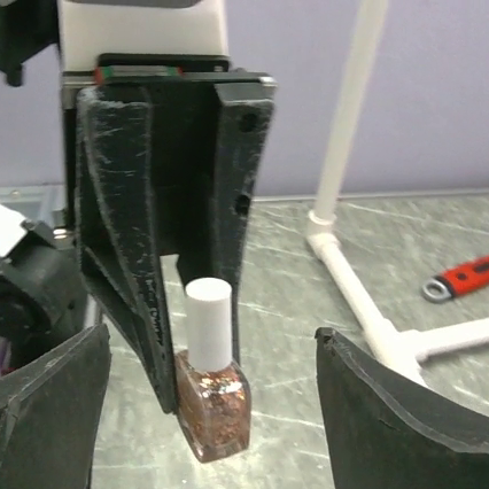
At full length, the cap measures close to 3.3 centimetres.
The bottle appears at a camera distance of 17.5 centimetres.
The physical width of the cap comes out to 1.5 centimetres.
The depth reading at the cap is 16.5 centimetres.
